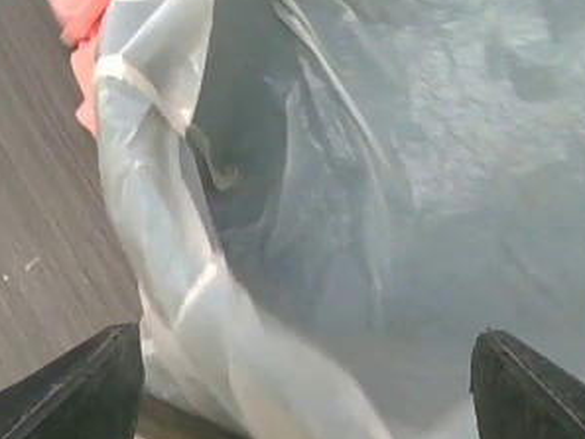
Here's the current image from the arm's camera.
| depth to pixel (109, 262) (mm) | 490 |
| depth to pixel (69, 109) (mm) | 532 |
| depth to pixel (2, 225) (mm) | 492 |
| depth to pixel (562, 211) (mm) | 312 |
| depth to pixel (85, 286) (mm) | 482 |
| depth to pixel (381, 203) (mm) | 332 |
